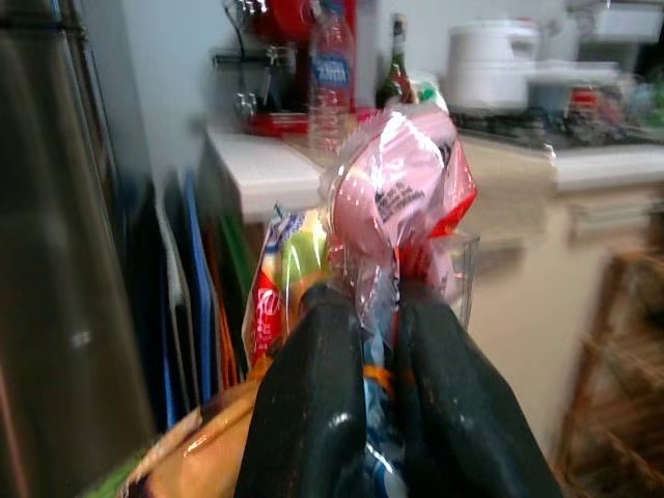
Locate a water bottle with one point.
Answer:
(329,77)

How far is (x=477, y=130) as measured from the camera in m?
0.837

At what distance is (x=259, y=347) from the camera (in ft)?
0.369

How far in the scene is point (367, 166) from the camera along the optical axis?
8.8 centimetres

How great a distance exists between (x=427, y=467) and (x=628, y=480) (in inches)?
44.04

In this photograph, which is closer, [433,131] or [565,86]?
[433,131]

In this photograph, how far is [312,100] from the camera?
26.25 inches

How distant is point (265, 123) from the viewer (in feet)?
2.597

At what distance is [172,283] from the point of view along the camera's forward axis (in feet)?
1.633

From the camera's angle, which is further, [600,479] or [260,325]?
[600,479]

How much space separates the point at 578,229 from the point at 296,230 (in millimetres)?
730

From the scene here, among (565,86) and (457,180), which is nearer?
(457,180)

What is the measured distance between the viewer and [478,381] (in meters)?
0.064

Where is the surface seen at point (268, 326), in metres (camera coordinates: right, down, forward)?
(-0.018, 0.021, 0.115)

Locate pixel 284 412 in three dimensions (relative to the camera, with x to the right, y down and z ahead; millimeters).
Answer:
(-7, 24, 61)

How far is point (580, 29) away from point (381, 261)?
1255 millimetres

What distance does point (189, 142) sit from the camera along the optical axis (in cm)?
87.6

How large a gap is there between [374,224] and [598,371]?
0.996m
